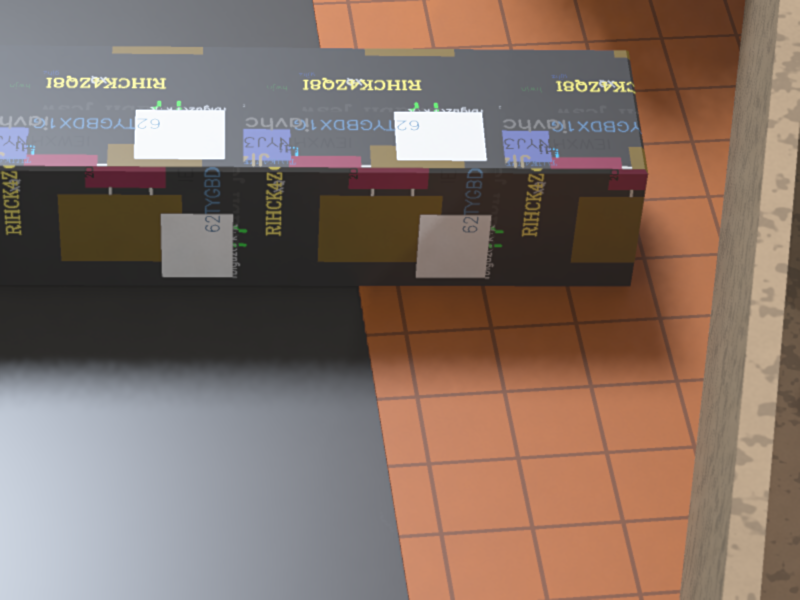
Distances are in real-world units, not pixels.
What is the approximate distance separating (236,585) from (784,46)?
0.163m

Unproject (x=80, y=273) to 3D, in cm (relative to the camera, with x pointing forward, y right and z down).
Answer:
(61.7, -7.4, -0.6)

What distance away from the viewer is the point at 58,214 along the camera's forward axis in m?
0.603

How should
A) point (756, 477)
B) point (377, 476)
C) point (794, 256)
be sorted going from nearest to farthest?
point (756, 477) → point (377, 476) → point (794, 256)

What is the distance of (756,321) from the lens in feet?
1.493

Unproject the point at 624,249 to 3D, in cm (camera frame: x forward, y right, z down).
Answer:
(61.9, 5.2, -1.2)

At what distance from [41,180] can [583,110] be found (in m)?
0.125

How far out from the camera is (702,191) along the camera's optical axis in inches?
25.73

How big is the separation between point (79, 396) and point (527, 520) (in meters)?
0.105

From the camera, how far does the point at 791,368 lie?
1.998 feet

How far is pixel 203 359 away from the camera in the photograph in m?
0.608

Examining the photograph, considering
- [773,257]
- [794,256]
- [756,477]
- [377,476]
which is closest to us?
[756,477]

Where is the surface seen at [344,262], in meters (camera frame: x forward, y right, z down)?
(0.618, -0.013, -0.009)

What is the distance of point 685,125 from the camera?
670 mm

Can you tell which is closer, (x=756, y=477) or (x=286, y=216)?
(x=756, y=477)

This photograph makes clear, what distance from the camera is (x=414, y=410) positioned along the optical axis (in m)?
0.598

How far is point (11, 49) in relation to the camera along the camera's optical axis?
0.620m

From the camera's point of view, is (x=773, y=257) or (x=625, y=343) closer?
(x=773, y=257)

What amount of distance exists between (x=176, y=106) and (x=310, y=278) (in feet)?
0.167

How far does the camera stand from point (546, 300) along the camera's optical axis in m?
0.625

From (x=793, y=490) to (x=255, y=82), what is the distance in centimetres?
15.4

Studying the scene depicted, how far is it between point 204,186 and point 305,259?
0.033m

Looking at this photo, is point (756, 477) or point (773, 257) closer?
point (756, 477)
